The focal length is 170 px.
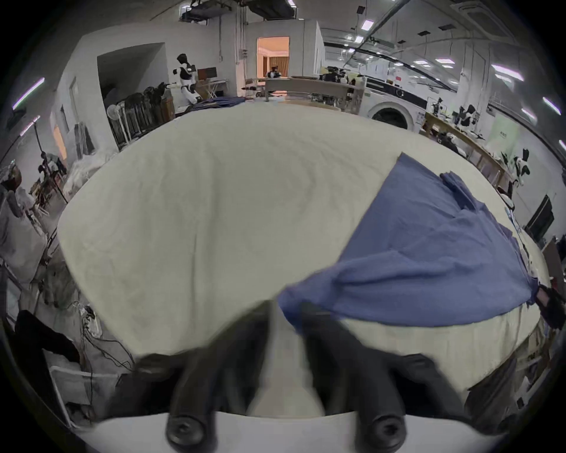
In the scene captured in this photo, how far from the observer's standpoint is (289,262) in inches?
6.45

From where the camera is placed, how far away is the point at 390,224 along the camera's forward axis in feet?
0.648

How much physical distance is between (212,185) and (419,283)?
0.287m

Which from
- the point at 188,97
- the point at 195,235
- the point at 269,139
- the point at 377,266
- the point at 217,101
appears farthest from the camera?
the point at 188,97

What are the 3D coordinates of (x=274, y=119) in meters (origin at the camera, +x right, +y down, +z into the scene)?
(-0.031, -0.375, 0.509)

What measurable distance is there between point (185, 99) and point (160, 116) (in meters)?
1.174

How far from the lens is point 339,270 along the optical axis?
13.0 centimetres

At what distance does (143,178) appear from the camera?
26.3 centimetres

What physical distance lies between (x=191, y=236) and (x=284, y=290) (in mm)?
125

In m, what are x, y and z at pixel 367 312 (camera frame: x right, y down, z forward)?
(0.066, 0.066, 0.109)

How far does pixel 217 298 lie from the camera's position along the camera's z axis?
13.6 centimetres

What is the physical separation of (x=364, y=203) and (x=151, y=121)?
17.010 feet

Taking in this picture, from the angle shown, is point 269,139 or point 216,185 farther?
point 269,139

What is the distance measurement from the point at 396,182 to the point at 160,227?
395mm

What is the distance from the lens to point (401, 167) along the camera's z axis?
310mm

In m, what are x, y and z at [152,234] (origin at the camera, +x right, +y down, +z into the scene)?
(-0.169, 0.010, 0.176)

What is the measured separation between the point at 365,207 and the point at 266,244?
0.491ft

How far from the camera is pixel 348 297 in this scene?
0.386 feet

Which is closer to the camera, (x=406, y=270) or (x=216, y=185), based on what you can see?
(x=406, y=270)

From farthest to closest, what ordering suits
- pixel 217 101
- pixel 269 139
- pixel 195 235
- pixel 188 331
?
pixel 217 101
pixel 269 139
pixel 195 235
pixel 188 331

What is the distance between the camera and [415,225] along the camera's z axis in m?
0.199

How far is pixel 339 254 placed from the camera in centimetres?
17.1

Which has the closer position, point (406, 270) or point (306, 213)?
point (406, 270)
